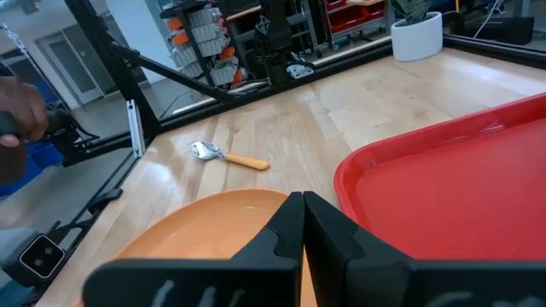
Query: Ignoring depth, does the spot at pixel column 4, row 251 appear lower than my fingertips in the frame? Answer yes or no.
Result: Yes.
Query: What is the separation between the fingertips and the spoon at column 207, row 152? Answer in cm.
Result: The spoon at column 207, row 152 is 40.5 centimeters away.
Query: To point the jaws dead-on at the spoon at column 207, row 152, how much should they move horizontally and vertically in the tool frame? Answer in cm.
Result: It's 13.0 centimeters to the left and 11.4 centimeters down.
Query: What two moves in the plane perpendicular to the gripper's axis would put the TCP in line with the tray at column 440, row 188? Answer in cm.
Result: In the end effector's frame, pointing the fingers straight at the tray at column 440, row 188 calls for a shift of 15.3 centimeters to the right and 7.1 centimeters down.
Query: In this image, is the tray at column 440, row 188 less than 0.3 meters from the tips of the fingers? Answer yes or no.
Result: Yes.
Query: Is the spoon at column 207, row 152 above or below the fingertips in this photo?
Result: In the photo, the spoon at column 207, row 152 is above the fingertips.
